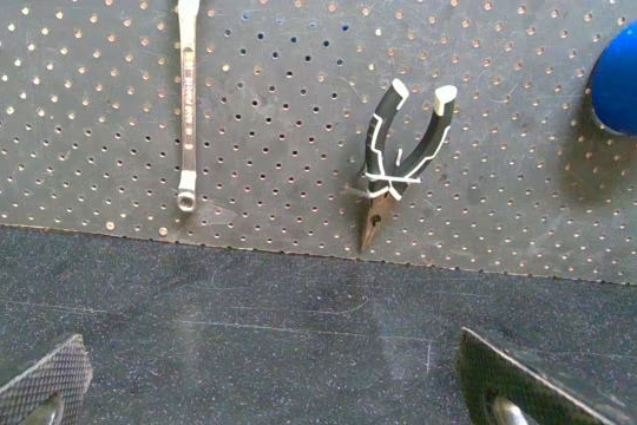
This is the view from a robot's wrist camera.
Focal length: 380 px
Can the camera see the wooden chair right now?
no

